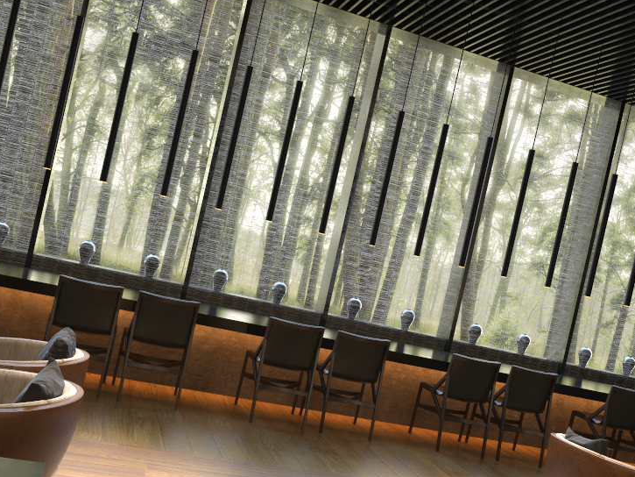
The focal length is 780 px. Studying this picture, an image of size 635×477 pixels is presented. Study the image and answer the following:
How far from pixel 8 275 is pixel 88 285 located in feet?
2.57

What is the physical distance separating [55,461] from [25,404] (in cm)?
31

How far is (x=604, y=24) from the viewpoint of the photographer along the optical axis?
7.02 metres

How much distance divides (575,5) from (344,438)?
420cm

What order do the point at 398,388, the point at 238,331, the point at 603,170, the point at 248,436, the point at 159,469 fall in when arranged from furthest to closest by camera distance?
1. the point at 603,170
2. the point at 398,388
3. the point at 238,331
4. the point at 248,436
5. the point at 159,469

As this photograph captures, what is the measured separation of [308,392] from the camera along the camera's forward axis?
6144 mm

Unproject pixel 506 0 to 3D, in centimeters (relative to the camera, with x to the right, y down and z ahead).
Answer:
(168, -211, 693)

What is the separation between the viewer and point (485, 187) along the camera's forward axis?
28.4ft

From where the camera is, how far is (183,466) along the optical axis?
4475 mm

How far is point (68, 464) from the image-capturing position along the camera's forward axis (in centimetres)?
407

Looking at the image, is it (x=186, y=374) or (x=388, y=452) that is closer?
(x=388, y=452)

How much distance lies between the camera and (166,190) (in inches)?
261

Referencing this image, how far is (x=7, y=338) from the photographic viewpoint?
4.18m

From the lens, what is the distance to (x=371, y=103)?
327 inches

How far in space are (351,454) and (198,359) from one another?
1.77 meters

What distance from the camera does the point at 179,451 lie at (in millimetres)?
4766

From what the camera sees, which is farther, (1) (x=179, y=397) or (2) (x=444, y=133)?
(2) (x=444, y=133)

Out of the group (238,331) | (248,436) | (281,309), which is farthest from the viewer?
(281,309)

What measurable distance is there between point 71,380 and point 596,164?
7321 mm

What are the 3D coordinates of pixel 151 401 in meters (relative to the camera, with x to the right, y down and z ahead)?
(-1.27, 1.25, 5.96)

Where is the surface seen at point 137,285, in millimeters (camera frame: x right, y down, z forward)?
(-1806, 473, 7811)

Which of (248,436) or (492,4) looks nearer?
(248,436)

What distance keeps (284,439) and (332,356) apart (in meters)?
0.87
